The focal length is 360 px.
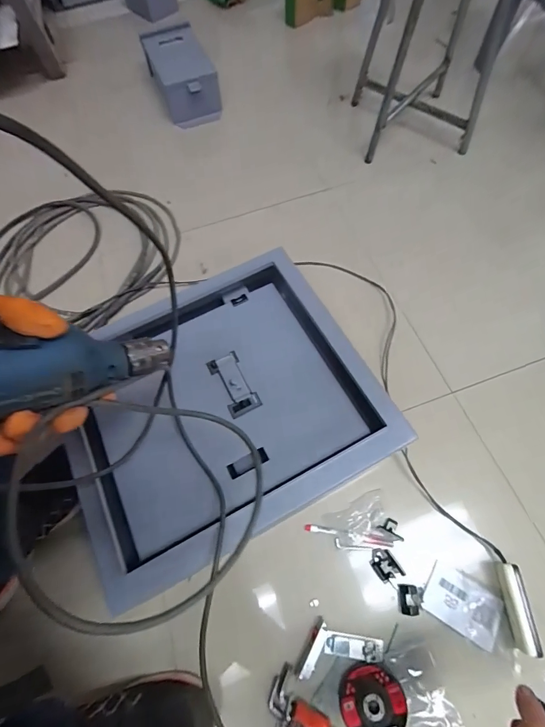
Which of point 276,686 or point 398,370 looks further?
point 398,370

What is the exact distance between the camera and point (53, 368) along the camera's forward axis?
0.887ft

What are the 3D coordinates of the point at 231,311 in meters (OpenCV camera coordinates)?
(-0.075, -0.096, 0.656)

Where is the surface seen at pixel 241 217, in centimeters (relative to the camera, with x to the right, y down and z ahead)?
(-7.9, -37.5, 91.1)

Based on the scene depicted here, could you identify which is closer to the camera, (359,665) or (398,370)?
(359,665)

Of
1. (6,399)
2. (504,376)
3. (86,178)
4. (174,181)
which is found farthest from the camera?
(174,181)

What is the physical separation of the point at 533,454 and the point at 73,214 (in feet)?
3.737

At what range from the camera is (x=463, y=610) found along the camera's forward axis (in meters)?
0.546

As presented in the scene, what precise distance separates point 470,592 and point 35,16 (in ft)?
5.755

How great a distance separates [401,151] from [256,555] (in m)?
1.059

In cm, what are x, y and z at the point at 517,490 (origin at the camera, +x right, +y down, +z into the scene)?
(41.5, 21.3, 62.0)

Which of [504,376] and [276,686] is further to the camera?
[504,376]

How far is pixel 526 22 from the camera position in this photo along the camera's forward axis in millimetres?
1631

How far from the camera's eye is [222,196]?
51.47 inches

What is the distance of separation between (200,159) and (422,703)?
143.7cm

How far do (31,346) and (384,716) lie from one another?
63.5 centimetres

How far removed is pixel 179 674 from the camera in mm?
532

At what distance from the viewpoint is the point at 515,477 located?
62.9cm

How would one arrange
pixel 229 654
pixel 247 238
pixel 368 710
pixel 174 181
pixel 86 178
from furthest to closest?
pixel 174 181 > pixel 247 238 > pixel 229 654 > pixel 368 710 > pixel 86 178

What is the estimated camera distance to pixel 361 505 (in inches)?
23.91

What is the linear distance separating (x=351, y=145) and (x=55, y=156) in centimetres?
101.3

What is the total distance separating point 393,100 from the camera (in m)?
0.916

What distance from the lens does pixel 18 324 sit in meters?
0.249
